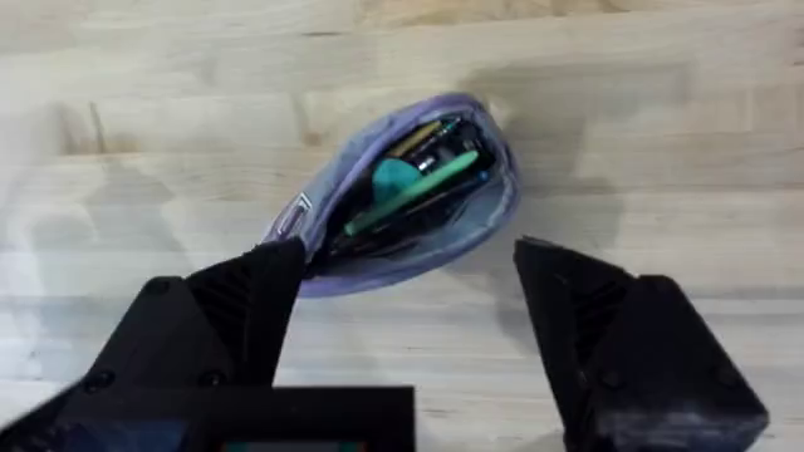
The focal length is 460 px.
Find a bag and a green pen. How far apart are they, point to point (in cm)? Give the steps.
Bag: pixel (358, 274), depth ≈ 30.9 cm
Green pen: pixel (461, 162), depth ≈ 32.9 cm
Difference in the image plane ≈ 10.6 cm
Depth difference = 32.9 − 30.9 = 2.0 cm
Total distance = √(difference in the image plane² + depth difference²) = √(10.6² + 2.0²) = 10.8 cm
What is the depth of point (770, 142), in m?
0.343
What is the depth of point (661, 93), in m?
0.347
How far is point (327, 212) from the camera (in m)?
0.299
